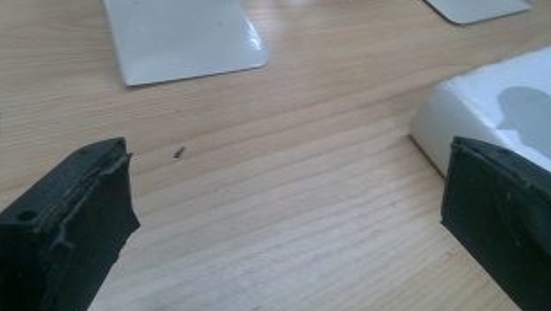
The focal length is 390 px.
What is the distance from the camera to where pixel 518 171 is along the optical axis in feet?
0.259

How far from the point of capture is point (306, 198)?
0.179 meters

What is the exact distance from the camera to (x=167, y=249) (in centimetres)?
15.4

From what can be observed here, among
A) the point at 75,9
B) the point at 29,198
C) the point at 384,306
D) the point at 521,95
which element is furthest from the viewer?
the point at 75,9

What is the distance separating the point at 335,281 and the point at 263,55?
0.430 feet

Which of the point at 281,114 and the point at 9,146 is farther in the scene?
the point at 281,114

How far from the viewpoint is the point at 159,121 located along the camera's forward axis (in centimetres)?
18.7

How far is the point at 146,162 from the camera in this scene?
0.568ft

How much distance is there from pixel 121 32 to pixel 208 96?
0.221ft

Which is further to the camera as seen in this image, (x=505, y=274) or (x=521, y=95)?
(x=521, y=95)

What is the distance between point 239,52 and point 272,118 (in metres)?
0.051

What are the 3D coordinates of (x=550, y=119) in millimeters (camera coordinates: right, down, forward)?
(120, -16, 177)

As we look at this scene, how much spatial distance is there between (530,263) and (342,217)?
10.6cm

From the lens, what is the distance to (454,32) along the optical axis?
0.275 meters

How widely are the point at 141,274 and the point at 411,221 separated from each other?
120mm

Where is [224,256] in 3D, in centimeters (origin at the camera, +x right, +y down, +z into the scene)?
(-2.1, 4.1, 15.7)

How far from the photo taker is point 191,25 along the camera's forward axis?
228 millimetres

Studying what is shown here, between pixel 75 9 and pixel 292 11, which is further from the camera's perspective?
pixel 292 11

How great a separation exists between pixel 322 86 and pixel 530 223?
159 mm

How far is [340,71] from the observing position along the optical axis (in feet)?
0.756

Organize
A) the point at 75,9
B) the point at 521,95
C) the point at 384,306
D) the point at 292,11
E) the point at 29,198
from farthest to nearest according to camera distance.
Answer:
1. the point at 292,11
2. the point at 75,9
3. the point at 521,95
4. the point at 384,306
5. the point at 29,198

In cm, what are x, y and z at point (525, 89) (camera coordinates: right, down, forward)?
(11.6, -3.1, 18.6)

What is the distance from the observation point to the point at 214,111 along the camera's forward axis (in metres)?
0.197
